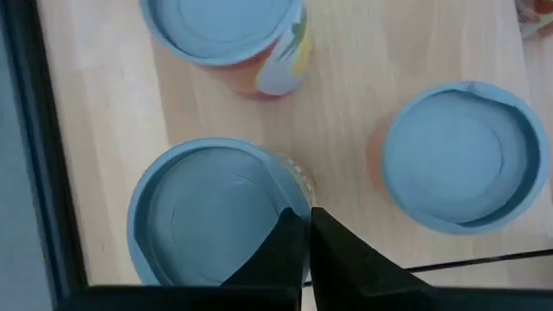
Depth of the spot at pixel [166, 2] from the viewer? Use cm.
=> 12.7 cm
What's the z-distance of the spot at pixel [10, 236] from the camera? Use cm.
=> 27.4 cm
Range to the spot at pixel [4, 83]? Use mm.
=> 271 mm
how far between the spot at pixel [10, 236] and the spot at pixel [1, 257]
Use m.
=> 0.023 m
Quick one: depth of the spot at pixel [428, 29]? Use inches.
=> 7.4 in
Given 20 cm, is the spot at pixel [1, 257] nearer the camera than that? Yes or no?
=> No
